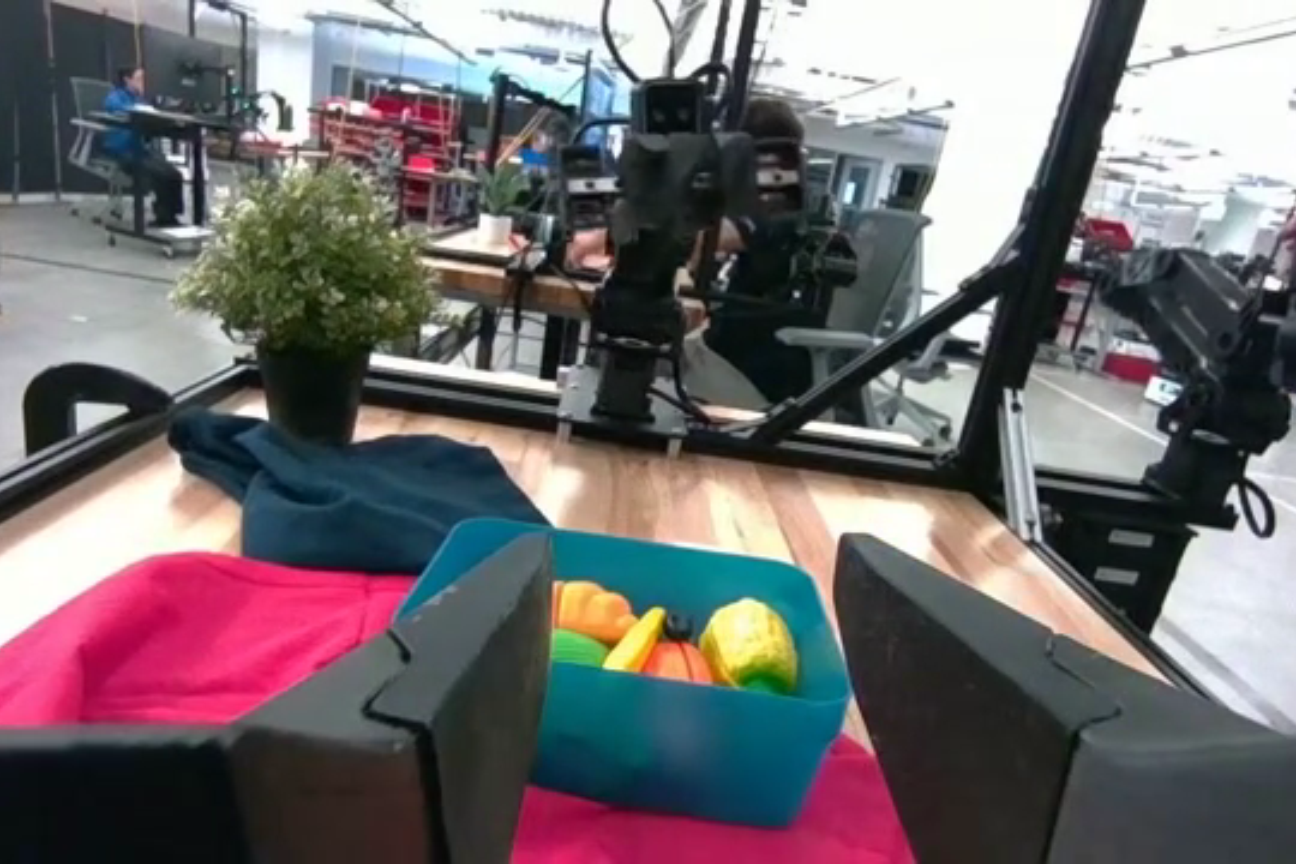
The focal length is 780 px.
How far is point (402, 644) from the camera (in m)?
0.07
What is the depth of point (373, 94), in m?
4.82
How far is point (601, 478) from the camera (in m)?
0.67
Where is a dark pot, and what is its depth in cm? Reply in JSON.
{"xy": [310, 380], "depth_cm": 60.7}
